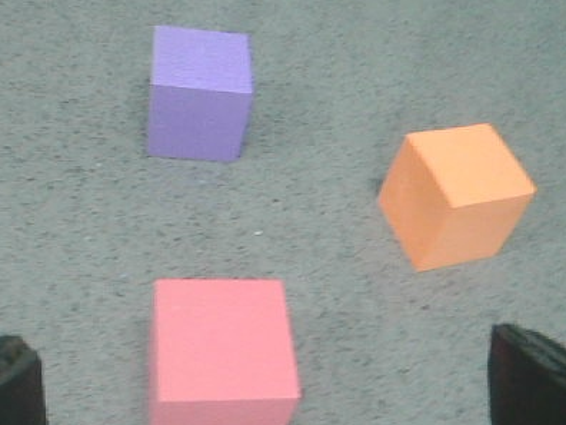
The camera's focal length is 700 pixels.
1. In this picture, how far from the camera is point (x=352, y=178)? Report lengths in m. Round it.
0.48 metres
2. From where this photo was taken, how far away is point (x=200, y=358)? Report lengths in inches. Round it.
12 inches
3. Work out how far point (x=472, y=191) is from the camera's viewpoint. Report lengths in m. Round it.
0.40 metres
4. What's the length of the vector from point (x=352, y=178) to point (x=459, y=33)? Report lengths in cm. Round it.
22 centimetres
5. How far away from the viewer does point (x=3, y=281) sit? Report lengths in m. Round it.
0.37 metres
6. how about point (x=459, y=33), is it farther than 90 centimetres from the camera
no
